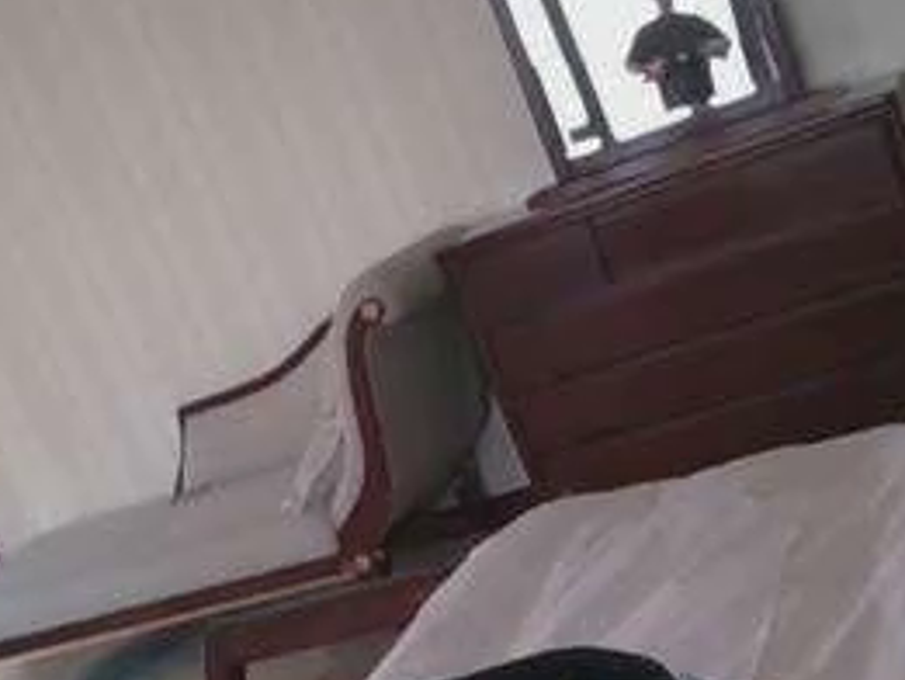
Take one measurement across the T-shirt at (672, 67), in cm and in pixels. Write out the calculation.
True size ≈ 22.1 cm
Edge pixels: (666, 104), (681, 16)
Size in the image = √((681 - 666)² + (104 - 16)²) = 89 px
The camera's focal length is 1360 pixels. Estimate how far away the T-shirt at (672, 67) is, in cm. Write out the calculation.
Distance from the camera = focal length · true size / size in the image = 1360 · 22.1 / 89 = 337.7 cm
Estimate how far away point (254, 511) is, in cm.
355.0
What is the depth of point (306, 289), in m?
3.886
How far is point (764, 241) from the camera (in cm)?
306.5
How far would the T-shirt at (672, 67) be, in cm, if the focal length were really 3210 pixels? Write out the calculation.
Distance from the camera = focal length · true size / size in the image = 3210 · 22.1 / 89 = 797.1 cm
